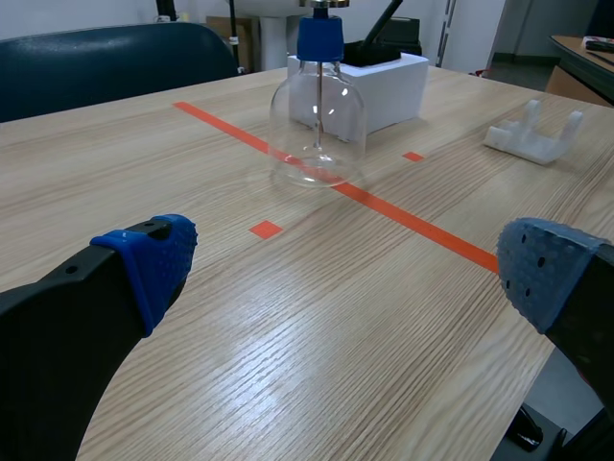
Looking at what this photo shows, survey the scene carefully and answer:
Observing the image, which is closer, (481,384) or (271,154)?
(481,384)

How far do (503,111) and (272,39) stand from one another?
2106 millimetres

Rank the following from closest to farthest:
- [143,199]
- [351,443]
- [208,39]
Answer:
1. [351,443]
2. [143,199]
3. [208,39]

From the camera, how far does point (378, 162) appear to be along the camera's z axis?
0.42 metres

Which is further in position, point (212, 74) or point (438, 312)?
point (212, 74)

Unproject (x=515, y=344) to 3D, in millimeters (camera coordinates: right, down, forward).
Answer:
(124, 65, 227)

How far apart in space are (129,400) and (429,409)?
0.501 ft

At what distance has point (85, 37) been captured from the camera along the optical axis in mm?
585

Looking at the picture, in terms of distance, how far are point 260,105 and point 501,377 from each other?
0.48m

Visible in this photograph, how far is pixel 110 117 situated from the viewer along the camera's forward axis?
1.610 feet

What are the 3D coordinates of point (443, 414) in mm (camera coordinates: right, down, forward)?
(68, 90, 190)

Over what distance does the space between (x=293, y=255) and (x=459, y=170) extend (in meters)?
0.23

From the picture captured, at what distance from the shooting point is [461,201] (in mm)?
359

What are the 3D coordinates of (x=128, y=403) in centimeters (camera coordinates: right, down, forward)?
(-9.1, 8.3, 18.7)

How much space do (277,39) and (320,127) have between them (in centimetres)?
233.6

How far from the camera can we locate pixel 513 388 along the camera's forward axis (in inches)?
8.00

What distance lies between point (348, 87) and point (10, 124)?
42.9 cm

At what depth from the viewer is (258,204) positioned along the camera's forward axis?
0.34 m

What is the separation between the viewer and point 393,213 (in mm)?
337

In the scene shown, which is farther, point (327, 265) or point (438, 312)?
point (327, 265)

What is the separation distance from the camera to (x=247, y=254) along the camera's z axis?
284mm

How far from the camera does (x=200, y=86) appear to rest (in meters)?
0.62

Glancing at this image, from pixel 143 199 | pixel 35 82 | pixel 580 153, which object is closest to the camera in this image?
pixel 143 199
